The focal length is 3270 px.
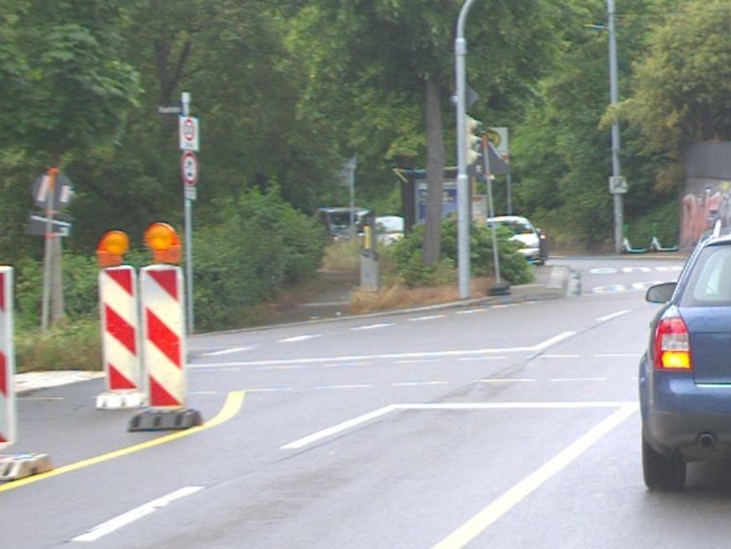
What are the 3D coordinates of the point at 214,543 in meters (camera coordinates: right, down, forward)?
(-0.70, 1.25, 15.39)

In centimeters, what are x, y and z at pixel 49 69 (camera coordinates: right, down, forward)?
(-333, -214, 3472)

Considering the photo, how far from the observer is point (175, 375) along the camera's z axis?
90.6 ft

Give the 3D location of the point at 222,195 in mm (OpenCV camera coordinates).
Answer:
(-2481, -1366, 57047)

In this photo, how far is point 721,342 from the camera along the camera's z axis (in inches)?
639

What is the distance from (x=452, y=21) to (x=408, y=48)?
2968mm

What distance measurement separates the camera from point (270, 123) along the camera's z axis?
6479 cm

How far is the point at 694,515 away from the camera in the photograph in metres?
16.5

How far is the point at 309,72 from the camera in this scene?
61172 mm

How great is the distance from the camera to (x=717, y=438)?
53.4 ft

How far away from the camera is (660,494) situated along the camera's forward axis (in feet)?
58.8

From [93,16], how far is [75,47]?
1.33 feet

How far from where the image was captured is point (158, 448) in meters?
22.2

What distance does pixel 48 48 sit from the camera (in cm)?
3553
